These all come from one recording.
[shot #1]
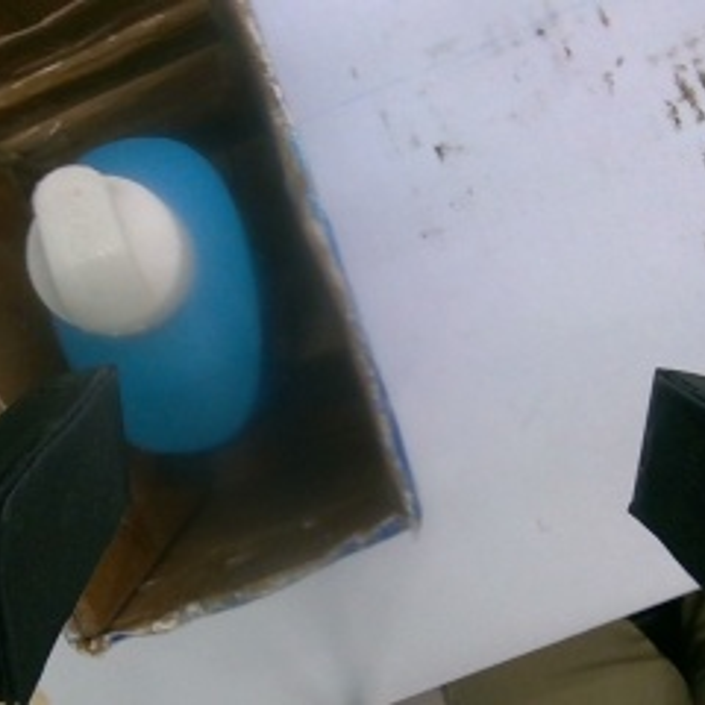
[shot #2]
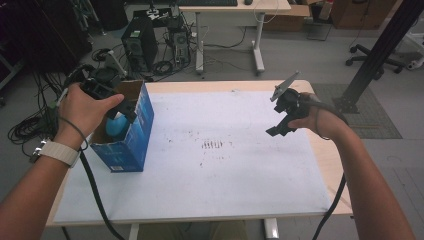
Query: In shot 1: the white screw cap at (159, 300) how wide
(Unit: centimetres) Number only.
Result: 3.3
